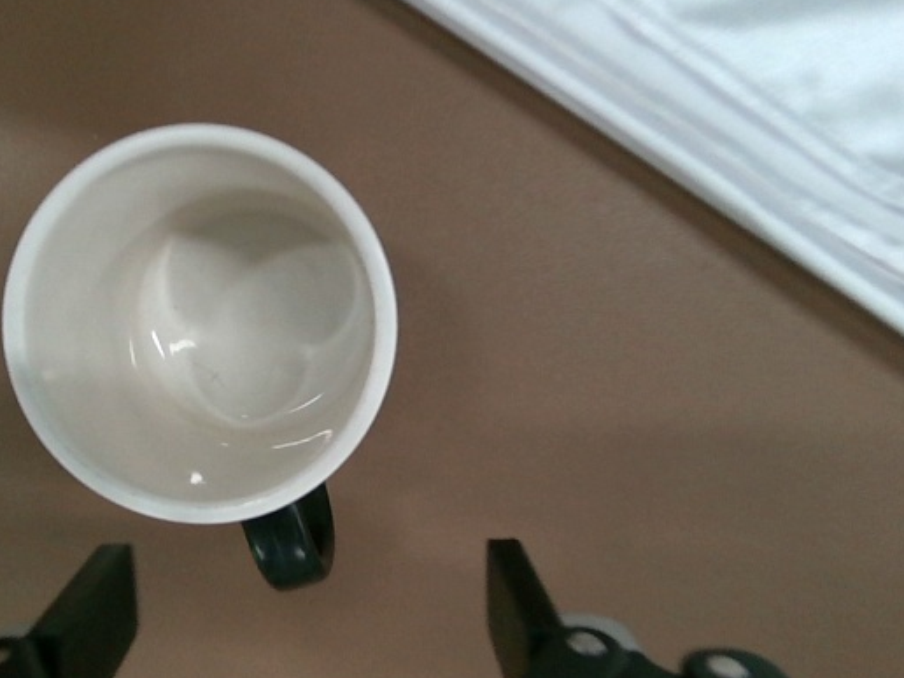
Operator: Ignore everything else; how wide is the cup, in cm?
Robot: ~8.9 cm
